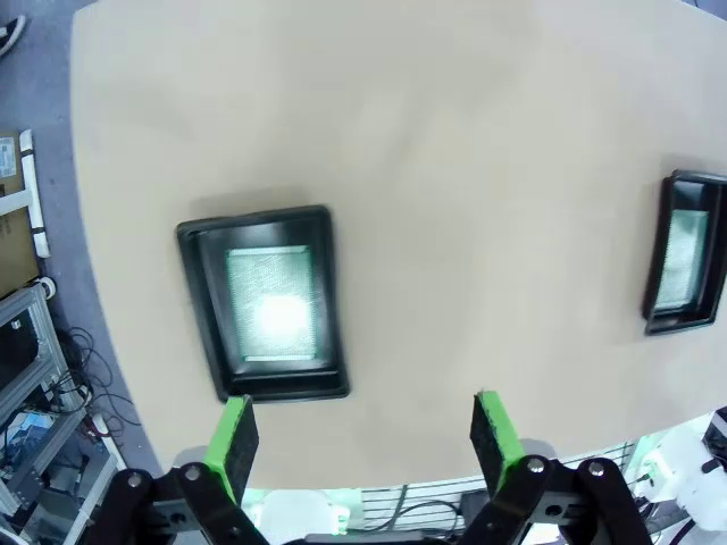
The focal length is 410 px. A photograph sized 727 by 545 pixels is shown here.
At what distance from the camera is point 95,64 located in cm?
29.7

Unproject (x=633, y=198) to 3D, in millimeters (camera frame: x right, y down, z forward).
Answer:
(285, -84, 362)

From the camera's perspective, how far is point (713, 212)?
14.49 inches

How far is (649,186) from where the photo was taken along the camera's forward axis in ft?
1.173

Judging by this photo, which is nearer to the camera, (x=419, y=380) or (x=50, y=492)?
(x=419, y=380)

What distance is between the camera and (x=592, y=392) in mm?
449

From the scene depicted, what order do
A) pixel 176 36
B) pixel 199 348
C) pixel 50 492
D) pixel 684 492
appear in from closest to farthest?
pixel 176 36
pixel 199 348
pixel 684 492
pixel 50 492

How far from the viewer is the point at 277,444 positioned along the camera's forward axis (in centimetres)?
45.7

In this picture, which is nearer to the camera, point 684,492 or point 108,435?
point 684,492

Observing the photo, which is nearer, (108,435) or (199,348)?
(199,348)

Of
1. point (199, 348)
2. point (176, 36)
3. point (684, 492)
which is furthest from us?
point (684, 492)

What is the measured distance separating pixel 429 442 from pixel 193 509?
1.379ft

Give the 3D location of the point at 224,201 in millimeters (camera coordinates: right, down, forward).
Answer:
(-127, -69, 354)

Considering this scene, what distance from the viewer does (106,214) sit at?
13.85 inches

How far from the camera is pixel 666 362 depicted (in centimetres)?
44.2

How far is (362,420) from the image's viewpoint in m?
0.446

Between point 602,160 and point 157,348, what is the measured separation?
50.6 cm

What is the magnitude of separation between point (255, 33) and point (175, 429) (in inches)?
17.64

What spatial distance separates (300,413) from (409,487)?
36.3 cm

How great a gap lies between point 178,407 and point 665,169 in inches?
24.31

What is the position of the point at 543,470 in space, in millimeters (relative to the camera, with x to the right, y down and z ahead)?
(46, 50, 91)

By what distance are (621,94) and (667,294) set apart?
0.809 feet

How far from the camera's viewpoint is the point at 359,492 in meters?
0.663
